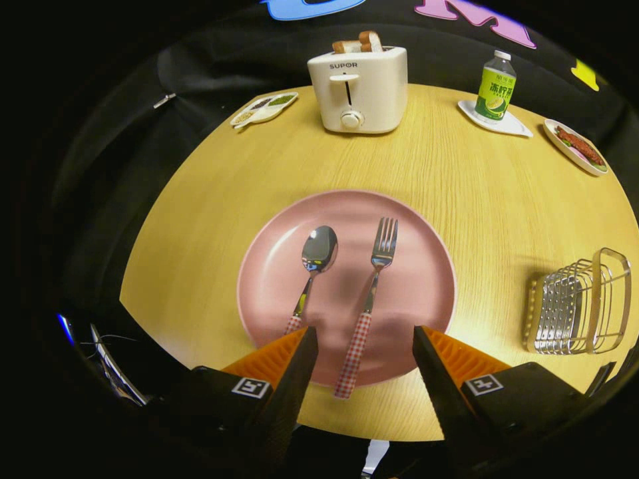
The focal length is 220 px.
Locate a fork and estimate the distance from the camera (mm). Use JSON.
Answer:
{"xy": [375, 279], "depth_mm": 190}

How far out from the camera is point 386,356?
0.15 meters

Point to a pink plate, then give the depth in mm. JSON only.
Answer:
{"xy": [275, 266], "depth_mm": 221}

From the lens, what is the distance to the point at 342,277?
7.89 inches

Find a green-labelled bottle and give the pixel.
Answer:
(494,86)

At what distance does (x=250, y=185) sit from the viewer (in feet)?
1.00

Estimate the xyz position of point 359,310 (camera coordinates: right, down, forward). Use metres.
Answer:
(0.033, 0.072, 0.181)

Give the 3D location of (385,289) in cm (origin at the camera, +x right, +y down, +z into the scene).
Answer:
(5.8, 5.2, 18.4)

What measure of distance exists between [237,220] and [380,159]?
0.698ft

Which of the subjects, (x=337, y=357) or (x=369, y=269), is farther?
(x=369, y=269)

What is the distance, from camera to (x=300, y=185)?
10.94 inches

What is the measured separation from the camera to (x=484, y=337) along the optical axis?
0.447ft

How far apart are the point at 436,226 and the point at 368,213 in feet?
0.25

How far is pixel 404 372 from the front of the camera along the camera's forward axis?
12.9 cm

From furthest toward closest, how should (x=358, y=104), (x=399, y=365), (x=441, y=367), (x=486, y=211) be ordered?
(x=358, y=104) > (x=486, y=211) > (x=399, y=365) > (x=441, y=367)

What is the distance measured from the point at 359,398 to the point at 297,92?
2.462 feet

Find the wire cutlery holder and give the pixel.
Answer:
(578, 303)

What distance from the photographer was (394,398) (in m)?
0.14

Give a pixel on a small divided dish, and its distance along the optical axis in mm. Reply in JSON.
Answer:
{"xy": [264, 108], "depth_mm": 437}

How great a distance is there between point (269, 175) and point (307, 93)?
393 mm

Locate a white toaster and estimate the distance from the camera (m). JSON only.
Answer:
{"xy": [358, 86], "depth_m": 0.214}

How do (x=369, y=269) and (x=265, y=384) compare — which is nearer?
(x=265, y=384)

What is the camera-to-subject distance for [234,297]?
0.740 ft
